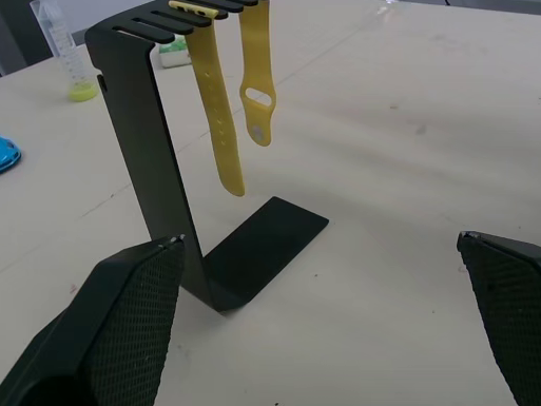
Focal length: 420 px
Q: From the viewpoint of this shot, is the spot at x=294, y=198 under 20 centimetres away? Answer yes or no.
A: No
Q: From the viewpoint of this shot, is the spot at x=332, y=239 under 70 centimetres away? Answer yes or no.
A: Yes
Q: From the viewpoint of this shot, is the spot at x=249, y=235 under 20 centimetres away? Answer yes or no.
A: No
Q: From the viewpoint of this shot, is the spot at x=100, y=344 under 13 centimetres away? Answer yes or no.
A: Yes
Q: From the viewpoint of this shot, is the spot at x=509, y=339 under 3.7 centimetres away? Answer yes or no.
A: No
